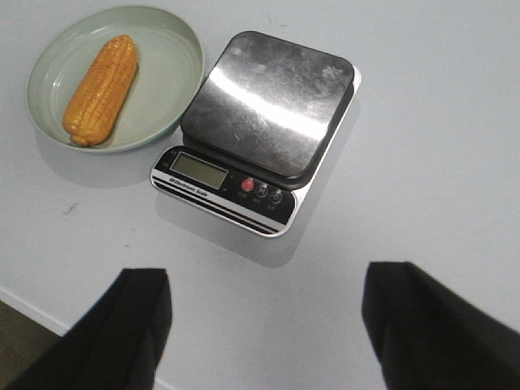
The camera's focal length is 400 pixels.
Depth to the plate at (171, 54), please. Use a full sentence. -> The plate at (171, 54) has a depth from the camera of 46.8 centimetres.
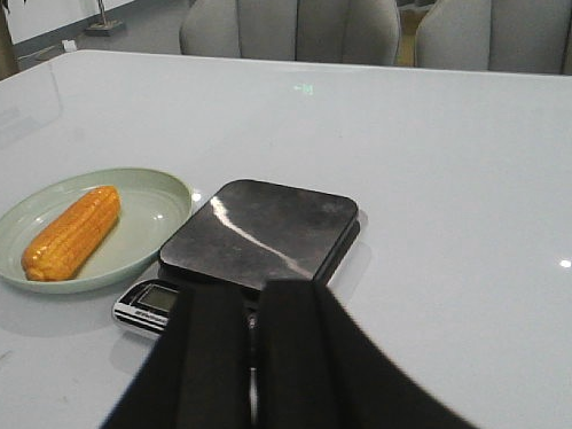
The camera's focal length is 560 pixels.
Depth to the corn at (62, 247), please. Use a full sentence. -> The corn at (62, 247) has a depth from the camera of 48.8 centimetres.
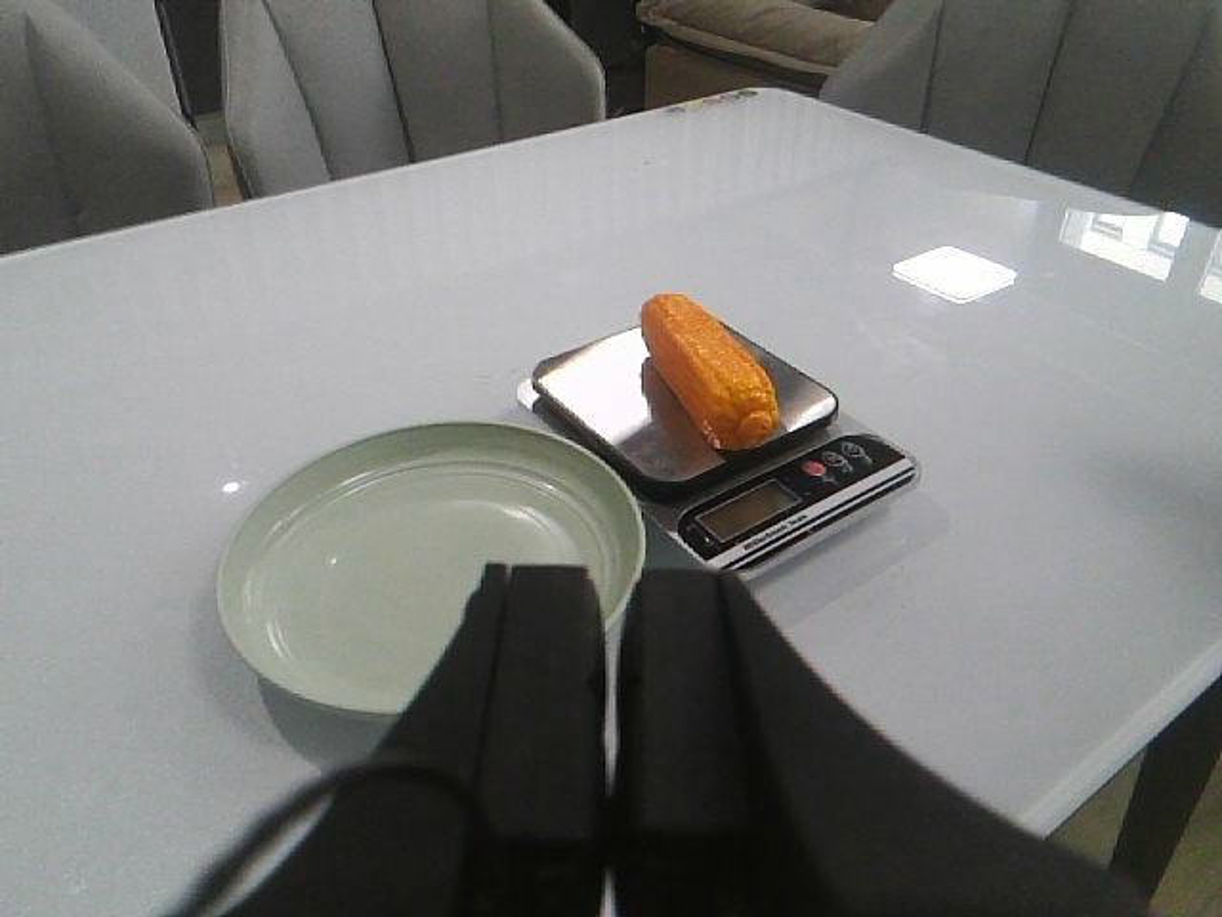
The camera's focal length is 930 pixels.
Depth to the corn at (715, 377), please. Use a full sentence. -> The corn at (715, 377) has a depth from the camera of 47.9 centimetres.
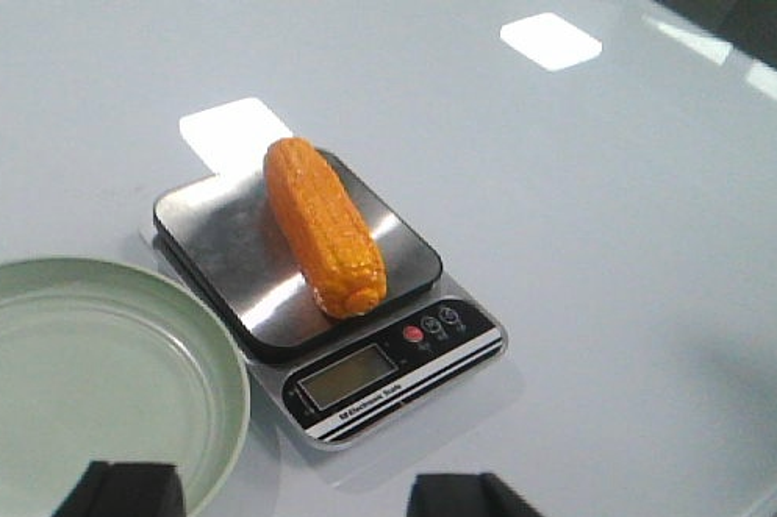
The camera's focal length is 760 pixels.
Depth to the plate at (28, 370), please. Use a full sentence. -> The plate at (28, 370) has a depth from the camera of 41.7 centimetres.
